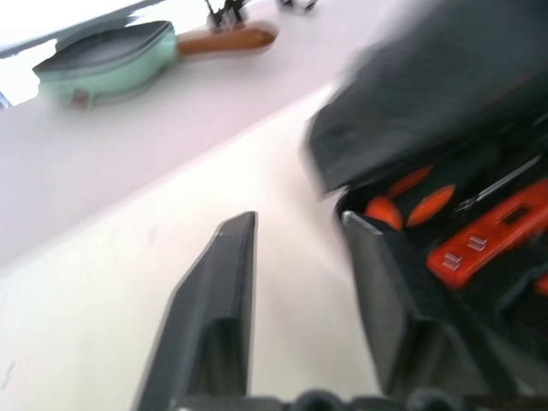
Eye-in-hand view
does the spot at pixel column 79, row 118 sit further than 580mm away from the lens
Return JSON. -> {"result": false}
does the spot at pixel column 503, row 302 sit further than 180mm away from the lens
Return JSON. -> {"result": false}
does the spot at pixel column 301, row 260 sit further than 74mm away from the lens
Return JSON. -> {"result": true}
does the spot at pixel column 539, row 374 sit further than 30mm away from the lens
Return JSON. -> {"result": true}
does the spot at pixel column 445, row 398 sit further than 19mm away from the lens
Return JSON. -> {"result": true}
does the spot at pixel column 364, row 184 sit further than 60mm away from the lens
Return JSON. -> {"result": true}
